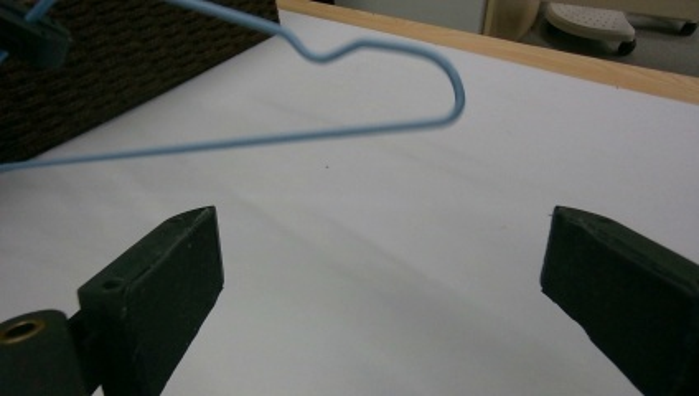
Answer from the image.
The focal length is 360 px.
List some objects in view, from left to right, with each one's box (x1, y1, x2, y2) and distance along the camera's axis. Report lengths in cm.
dark brown woven basket: [0, 0, 279, 162]; 37.5 cm
white office chair base: [546, 3, 636, 54]; 143.5 cm

